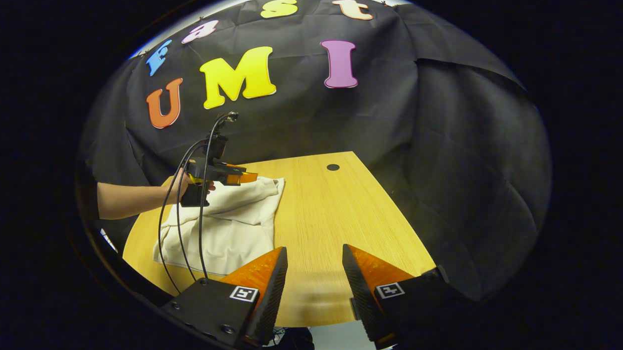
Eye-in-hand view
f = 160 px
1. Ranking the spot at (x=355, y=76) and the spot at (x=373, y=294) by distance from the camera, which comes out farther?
spot at (x=355, y=76)
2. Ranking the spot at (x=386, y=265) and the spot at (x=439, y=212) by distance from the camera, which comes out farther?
spot at (x=439, y=212)
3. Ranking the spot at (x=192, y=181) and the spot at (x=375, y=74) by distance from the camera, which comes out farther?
spot at (x=375, y=74)
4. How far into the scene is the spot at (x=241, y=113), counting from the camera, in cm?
63.6
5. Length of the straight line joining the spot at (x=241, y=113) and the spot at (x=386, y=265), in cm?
77.0
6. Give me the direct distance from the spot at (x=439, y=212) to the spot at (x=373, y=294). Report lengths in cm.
77.1
